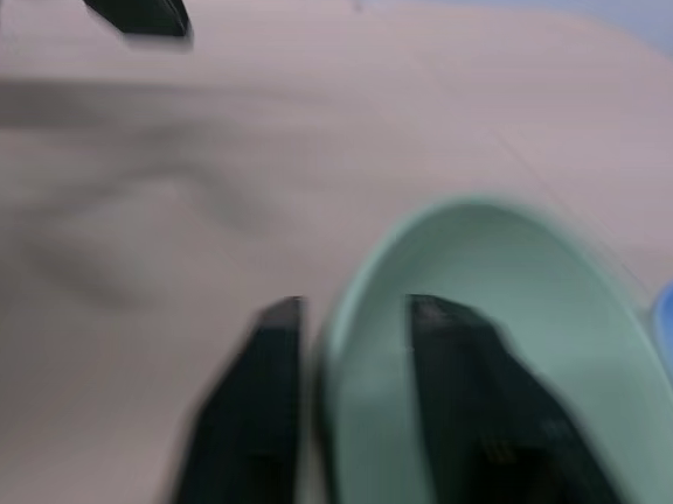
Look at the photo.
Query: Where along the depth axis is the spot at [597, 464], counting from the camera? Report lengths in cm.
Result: The depth is 6.4cm.
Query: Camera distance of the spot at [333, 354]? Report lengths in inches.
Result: Approximately 3.1in.
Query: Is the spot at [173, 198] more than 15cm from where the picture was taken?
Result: Yep.
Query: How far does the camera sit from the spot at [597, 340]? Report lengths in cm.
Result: Roughly 16.8cm from the viewpoint.
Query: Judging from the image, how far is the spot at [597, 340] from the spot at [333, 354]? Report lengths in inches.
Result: I'd say 5.1in.
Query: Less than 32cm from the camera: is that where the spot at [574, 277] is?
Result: Yep.
